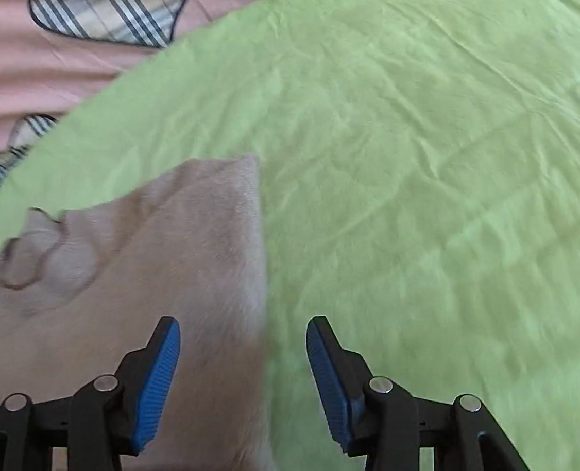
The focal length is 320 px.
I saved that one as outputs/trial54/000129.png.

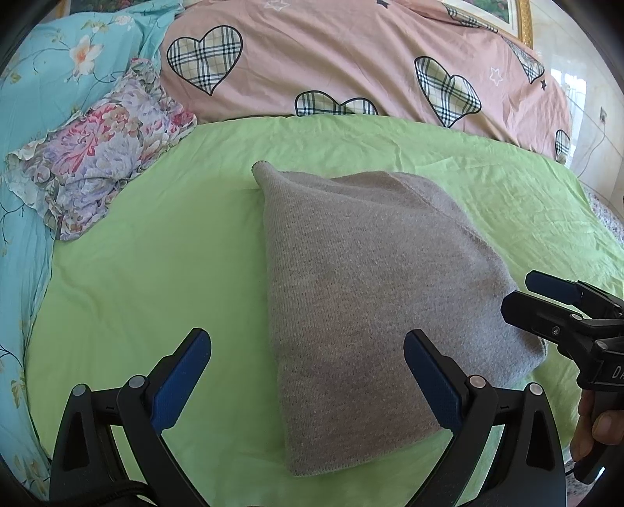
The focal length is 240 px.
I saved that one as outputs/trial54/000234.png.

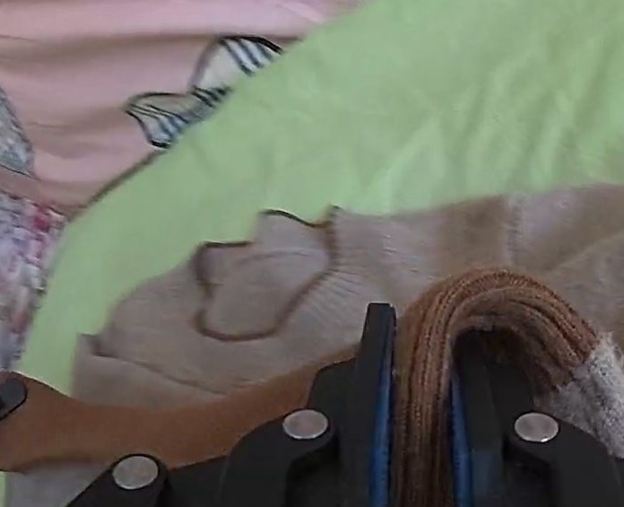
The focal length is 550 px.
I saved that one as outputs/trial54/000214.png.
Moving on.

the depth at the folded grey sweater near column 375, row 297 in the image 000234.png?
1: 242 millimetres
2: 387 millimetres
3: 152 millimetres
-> 3
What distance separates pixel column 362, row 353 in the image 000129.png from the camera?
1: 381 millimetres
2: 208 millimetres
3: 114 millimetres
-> 3
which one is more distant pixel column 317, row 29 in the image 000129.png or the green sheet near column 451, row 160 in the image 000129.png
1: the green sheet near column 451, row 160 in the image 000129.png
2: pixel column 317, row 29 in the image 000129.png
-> 2
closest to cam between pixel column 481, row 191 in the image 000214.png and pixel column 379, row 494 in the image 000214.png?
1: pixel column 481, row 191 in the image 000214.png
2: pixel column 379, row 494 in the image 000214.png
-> 2
